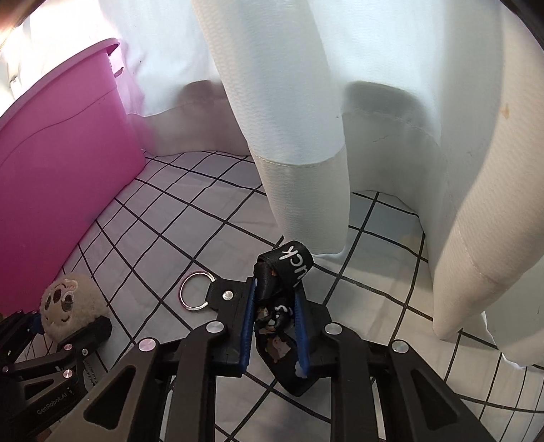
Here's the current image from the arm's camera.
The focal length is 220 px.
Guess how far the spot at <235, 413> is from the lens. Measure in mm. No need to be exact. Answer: Approx. 83 mm
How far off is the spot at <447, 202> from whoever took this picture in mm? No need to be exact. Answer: Approx. 95 mm
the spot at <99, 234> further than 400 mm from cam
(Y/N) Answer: N
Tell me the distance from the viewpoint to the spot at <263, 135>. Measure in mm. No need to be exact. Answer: Approx. 94 mm
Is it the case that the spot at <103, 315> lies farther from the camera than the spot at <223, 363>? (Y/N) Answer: Y
